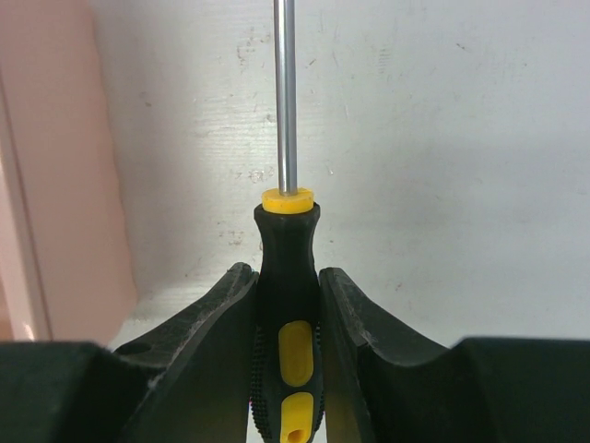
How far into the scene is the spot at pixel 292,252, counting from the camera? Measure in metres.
The camera depth at the spot at pixel 292,252 is 0.125 metres.

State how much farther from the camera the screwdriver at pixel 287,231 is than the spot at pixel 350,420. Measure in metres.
How much farther the screwdriver at pixel 287,231 is than the spot at pixel 350,420 from the camera: 0.056 metres.

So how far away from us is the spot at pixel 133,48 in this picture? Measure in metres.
The spot at pixel 133,48 lies at roughly 0.295 metres from the camera.

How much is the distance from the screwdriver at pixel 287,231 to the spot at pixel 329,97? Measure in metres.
The screwdriver at pixel 287,231 and the spot at pixel 329,97 are 0.195 metres apart.

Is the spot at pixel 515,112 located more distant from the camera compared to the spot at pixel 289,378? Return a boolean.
true

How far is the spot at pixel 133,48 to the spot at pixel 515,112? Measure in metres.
Straight-line distance, the spot at pixel 133,48 to the spot at pixel 515,112: 0.284 metres.

